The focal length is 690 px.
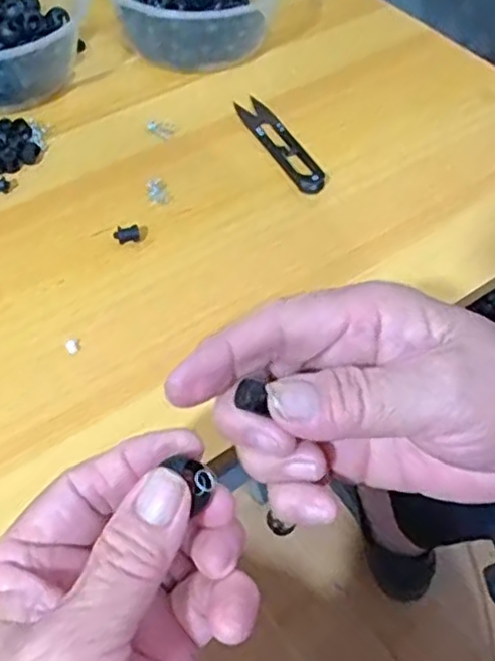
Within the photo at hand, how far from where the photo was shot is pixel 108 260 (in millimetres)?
377

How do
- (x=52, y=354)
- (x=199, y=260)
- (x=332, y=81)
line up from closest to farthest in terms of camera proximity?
(x=52, y=354)
(x=199, y=260)
(x=332, y=81)

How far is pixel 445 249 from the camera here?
38.9 centimetres

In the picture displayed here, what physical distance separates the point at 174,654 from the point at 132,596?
0.04 m

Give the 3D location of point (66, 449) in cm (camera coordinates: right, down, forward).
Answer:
(-8.0, 5.3, 30.4)

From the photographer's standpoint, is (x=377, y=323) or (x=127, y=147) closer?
(x=377, y=323)

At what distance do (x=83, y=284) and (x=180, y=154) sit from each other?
11.5cm

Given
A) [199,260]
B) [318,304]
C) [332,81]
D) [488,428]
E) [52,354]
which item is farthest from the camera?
[332,81]

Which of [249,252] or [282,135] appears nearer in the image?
[249,252]

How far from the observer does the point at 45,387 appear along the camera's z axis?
1.063 ft

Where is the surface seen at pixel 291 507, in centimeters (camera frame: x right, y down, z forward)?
(1.4, 5.5, 21.8)

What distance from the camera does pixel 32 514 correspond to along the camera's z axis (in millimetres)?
203

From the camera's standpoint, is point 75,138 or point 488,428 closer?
point 488,428

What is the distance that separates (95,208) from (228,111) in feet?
0.40

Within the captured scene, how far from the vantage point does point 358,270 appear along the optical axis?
0.38m

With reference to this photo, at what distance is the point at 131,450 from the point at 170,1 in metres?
0.40

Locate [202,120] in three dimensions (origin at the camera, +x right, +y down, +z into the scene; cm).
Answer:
(-2.9, -13.7, 44.8)

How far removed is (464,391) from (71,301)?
0.22m

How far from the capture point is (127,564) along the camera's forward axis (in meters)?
0.18

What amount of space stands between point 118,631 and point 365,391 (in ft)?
0.31

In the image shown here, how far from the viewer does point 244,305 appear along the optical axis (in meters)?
0.36

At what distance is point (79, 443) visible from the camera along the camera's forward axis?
1.002 ft

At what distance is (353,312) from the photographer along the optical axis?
0.713 feet
